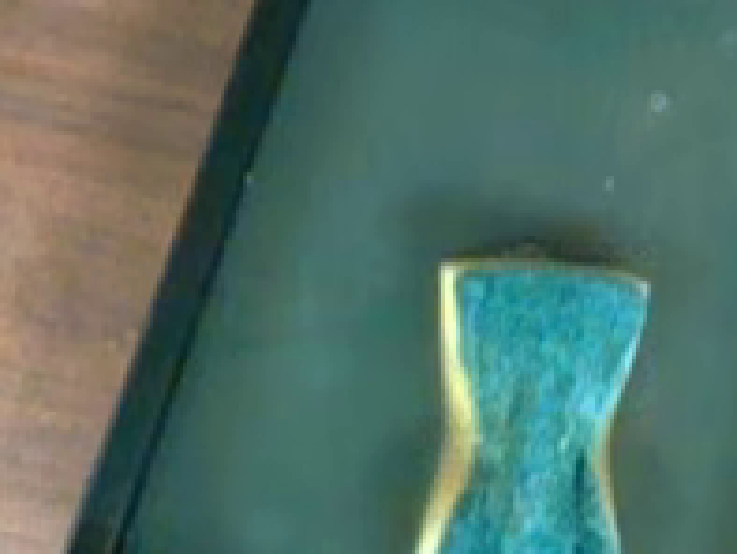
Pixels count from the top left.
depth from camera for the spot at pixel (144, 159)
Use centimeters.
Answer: 34.8
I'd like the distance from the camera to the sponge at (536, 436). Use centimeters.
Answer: 31.7
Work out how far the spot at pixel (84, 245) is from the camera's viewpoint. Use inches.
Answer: 13.7
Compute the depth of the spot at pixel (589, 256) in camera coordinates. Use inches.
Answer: 13.5
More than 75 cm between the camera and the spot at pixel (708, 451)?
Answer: no
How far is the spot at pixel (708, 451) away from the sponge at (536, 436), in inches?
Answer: 2.3
